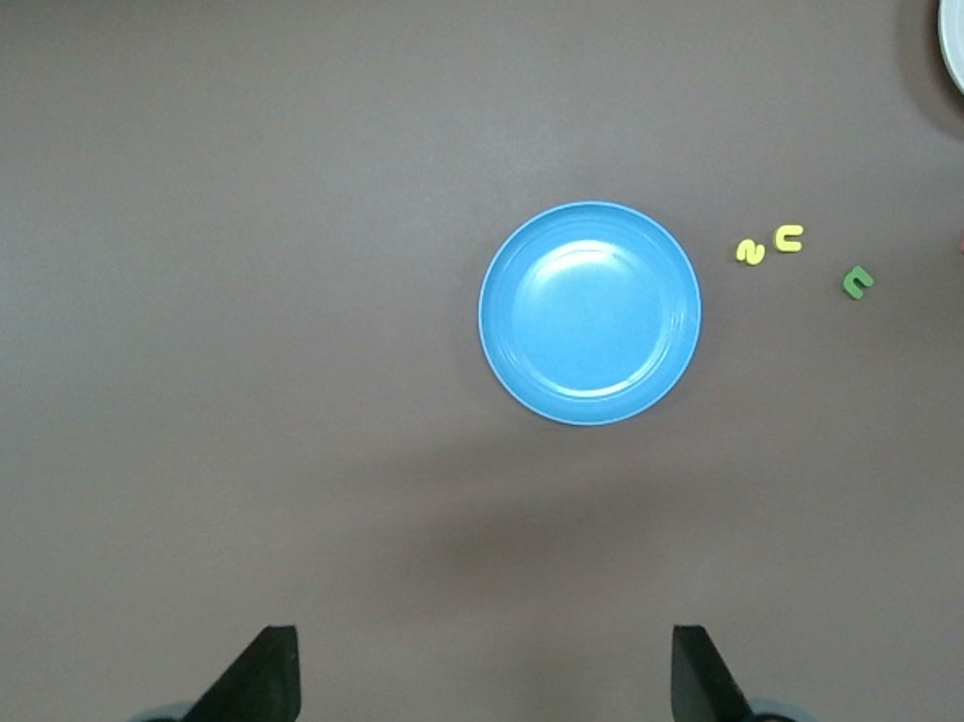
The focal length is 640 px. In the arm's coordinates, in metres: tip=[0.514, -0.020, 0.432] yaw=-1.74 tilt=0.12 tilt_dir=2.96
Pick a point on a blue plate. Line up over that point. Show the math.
Blue plate: pixel (590, 311)
Where the gripper would land: (517, 370)
Error right in the picture: about 0.068 m
Error up in the picture: about 0.052 m
Picture right, in the arm's axes = (cos(yaw), sin(yaw)) = (cos(-1.74), sin(-1.74)) = (-0.168, -0.986)
Picture up, in the arm's axes = (-sin(yaw), cos(yaw)) = (0.986, -0.168)
Move = error right * picture right + error up * picture up = 0.068 * (-0.168, -0.986) + 0.052 * (0.986, -0.168) = (0.040, -0.076) m
Target = tip + move = (0.514, -0.020) + (0.040, -0.076) = (0.554, -0.096) m
Distance to move = sqrt(0.040^2 + (-0.076)^2) = 0.086 m
Already lined up (within 0.02 m)? 0.086 >= 0.02, so no
